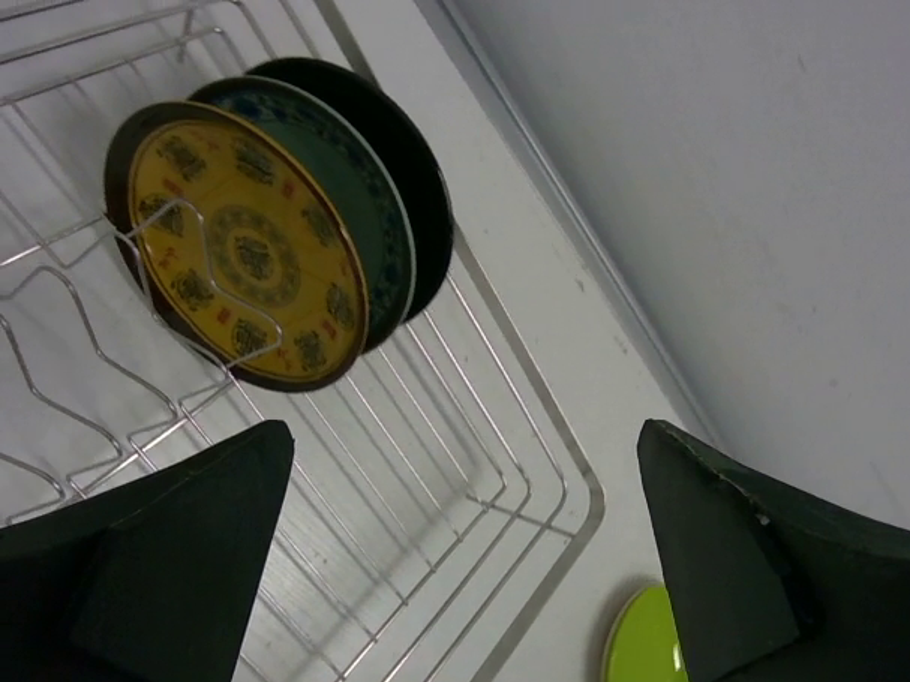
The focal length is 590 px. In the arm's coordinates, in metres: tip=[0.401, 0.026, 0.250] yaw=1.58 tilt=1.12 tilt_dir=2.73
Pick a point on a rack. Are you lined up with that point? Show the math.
Rack: pixel (444, 498)
Going straight down, the gripper lands at: (195, 422)
Offset right in the picture ≈ 0.180 m
Offset up in the picture ≈ -0.060 m
Picture right, in the arm's axes = (cos(yaw), sin(yaw)) = (cos(1.58), sin(1.58)) = (-0.009, 1.000)
Picture up, in the arm's axes = (-sin(yaw), cos(yaw)) = (-1.000, -0.009)
Move = offset right × picture right + offset up × picture up = 0.180 × (-0.009, 1.000) + (-0.060) × (-1.000, -0.009) = (0.058, 0.181) m
Target = tip + move = (0.401, 0.026) + (0.058, 0.181) = (0.459, 0.207) m
Length of the move = √(0.058² + 0.181²) = 0.190 m
Lined up (within 0.02 m)? 0.190 ≥ 0.02, so no
